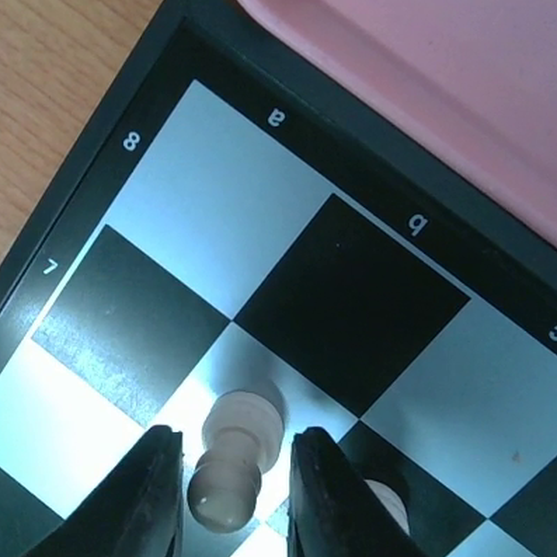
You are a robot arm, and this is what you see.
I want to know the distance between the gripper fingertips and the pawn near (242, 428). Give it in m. From the end effector fingertips to the pawn near (242, 428) it is 0.007m.
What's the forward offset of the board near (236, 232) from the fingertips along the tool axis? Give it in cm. The approach depth from the fingertips to the board near (236, 232) is about 2.6cm.
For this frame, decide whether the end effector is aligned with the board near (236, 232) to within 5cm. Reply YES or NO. YES
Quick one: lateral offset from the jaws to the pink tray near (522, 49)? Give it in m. Lining my fingers up with the pink tray near (522, 49) takes a sideways move of 0.052m right.
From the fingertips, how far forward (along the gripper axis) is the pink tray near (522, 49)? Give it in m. Along the tool axis, the pink tray near (522, 49) sits beyond the tool tip by 0.039m.
